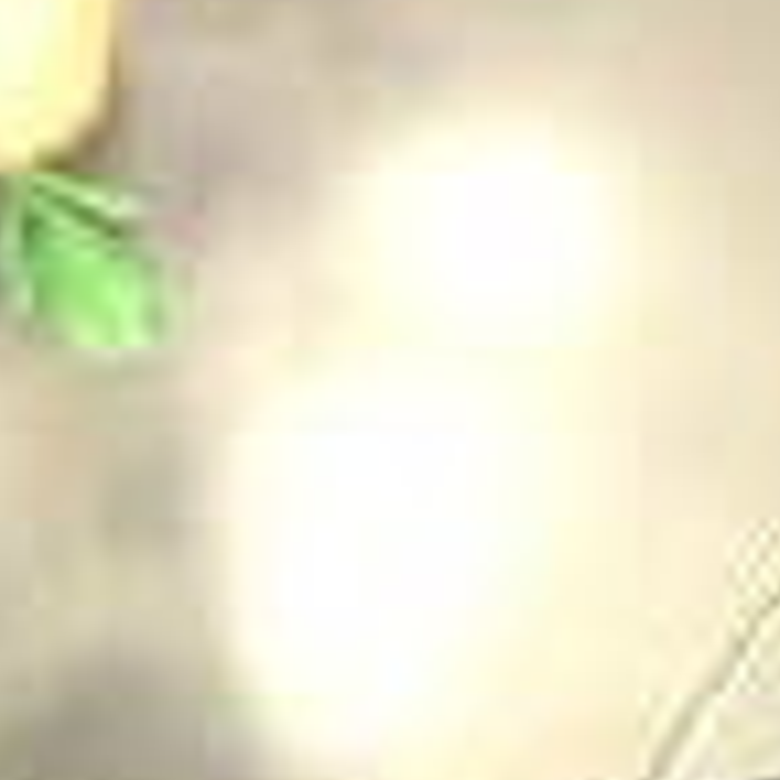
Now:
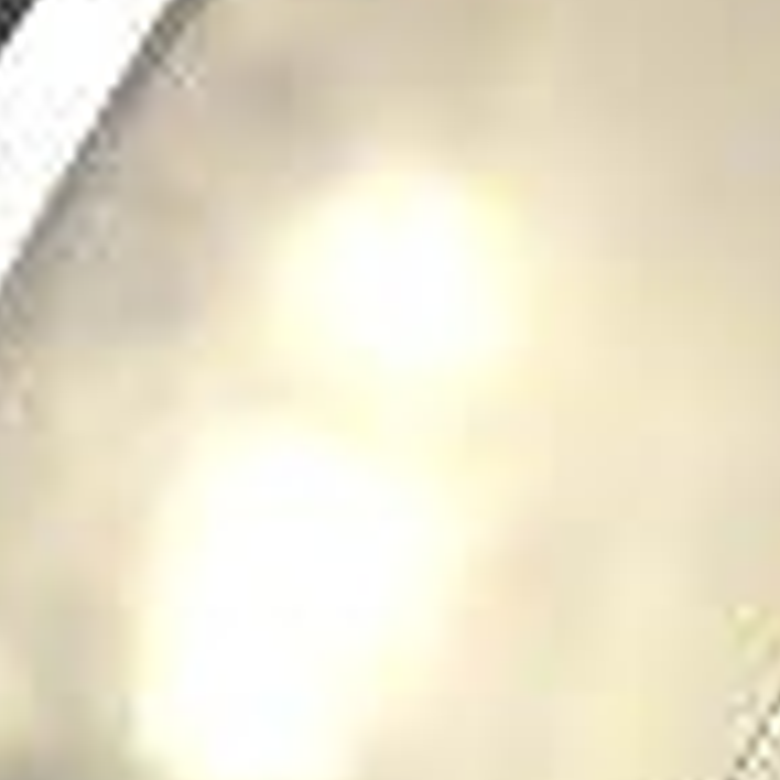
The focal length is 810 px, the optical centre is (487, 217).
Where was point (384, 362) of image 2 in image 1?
[306, 182]
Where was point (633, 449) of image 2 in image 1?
[595, 297]
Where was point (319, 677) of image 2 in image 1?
[246, 495]
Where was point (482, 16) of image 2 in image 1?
out of view
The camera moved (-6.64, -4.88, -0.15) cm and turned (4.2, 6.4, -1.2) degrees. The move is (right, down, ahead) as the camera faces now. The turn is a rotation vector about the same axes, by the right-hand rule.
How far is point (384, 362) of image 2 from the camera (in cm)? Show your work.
In image 1: (306, 182)
Lens distortion: small
Without the rotation = (306, 182) rotated by (-4.2, -6.4, 1.2) degrees = (208, 236)
Parallax in x = 208 − 384 = -176 px
Pixels from centre = 208 − 487 = -279 px
Depth = (focal length × move right − pixels from centre × move ahead) ÷ parallax = (810 × (-6.64) − (-279) × (-0.15)) ÷ (-176) = (-5378.4 − 41.85) ÷ (-176) = -5420.25 ÷ (-176) = 30.8 cm
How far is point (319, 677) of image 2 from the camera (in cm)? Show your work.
In image 1: (246, 495)
Lens distortion: too large to triangulate
Depth by eye ≈ 28.6 cm
